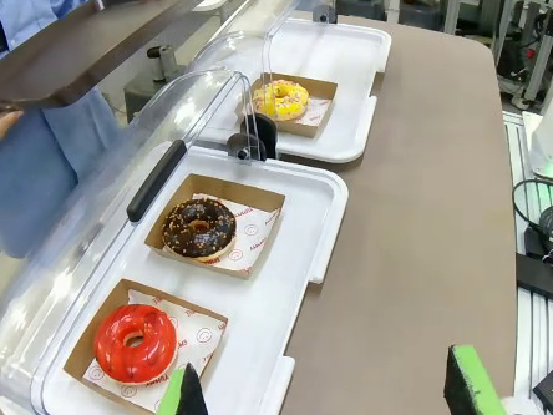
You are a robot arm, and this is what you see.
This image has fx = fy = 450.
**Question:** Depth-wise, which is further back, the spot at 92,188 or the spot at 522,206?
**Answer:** The spot at 522,206.

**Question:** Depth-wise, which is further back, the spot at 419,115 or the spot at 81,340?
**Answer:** The spot at 419,115.

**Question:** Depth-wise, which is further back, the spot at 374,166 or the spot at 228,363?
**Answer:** The spot at 374,166.

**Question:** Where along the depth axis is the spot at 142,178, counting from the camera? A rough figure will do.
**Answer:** 38 cm.

